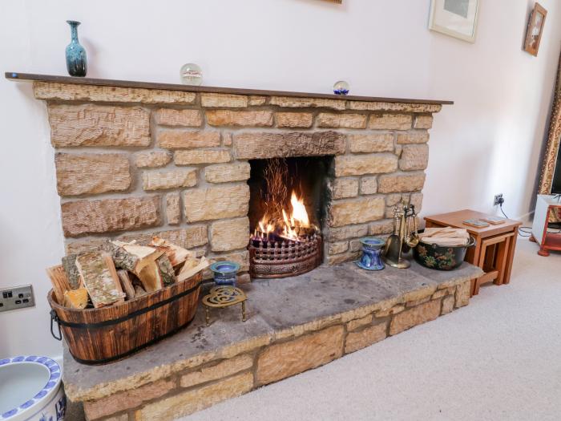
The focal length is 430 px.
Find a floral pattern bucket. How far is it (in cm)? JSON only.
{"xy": [441, 255], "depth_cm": 234.9}
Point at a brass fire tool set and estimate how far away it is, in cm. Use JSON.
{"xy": [401, 236], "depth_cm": 237.1}
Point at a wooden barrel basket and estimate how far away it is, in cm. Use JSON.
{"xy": [124, 321], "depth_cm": 145.7}
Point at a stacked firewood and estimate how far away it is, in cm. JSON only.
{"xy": [122, 272], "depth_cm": 153.4}
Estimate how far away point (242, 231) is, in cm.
204.3
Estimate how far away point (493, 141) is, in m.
3.422
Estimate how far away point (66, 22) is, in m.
1.553
